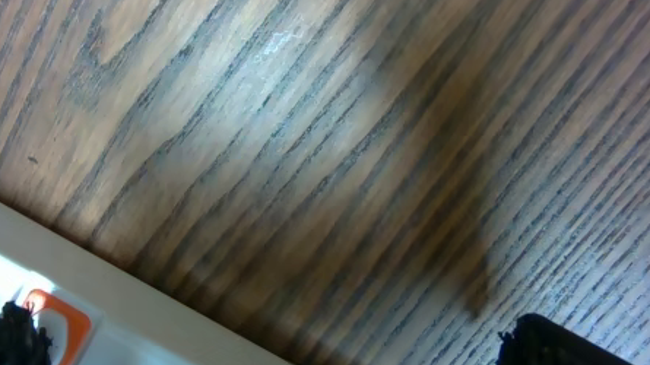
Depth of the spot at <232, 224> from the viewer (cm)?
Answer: 11.2 cm
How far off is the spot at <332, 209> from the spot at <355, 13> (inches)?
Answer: 1.7 in
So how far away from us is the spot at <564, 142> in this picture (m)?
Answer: 0.102 m
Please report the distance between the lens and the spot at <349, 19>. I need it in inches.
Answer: 3.9 in
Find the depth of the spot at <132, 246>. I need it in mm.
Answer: 115 mm
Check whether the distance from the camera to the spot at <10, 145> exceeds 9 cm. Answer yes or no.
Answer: Yes
